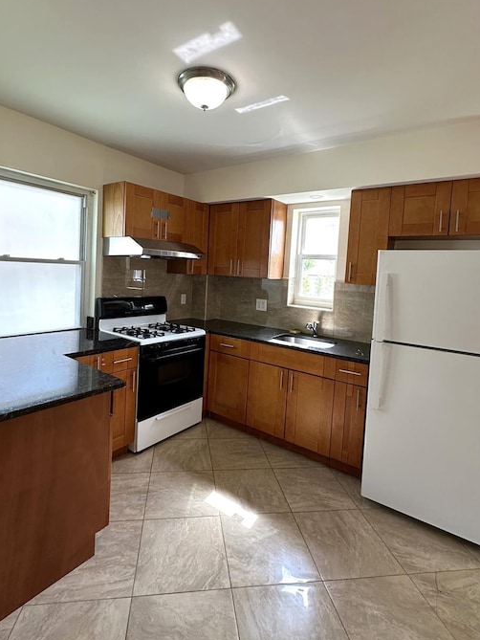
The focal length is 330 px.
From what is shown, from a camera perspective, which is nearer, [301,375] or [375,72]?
[375,72]

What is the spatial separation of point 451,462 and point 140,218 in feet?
9.26

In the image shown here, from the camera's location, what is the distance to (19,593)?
5.10 feet

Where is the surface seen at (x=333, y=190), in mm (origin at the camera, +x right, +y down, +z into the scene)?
(781, -1103, 2755)

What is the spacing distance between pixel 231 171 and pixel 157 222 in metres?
0.95

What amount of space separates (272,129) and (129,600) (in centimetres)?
288

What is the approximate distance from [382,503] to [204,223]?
287 centimetres

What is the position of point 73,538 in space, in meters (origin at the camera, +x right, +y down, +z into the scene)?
(-0.82, 1.05, 1.73)

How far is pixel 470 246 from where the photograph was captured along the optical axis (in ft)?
8.46

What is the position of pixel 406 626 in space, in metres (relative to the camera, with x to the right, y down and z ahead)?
(0.73, 1.33, 1.65)

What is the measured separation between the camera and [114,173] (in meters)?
2.90

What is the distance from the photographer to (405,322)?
216 centimetres

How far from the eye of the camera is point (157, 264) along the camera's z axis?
349 cm

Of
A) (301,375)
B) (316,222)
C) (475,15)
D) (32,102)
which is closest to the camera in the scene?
(475,15)

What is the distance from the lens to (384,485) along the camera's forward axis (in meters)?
2.36

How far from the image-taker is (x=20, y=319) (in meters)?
2.56

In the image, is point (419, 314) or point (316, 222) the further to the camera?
point (316, 222)

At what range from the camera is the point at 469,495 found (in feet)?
6.84

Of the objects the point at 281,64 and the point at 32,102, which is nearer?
the point at 281,64

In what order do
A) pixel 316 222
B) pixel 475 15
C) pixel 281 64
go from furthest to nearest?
pixel 316 222 → pixel 281 64 → pixel 475 15

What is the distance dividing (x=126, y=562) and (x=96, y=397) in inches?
34.7

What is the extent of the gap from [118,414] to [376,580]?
1861 mm

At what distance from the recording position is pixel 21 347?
7.23ft
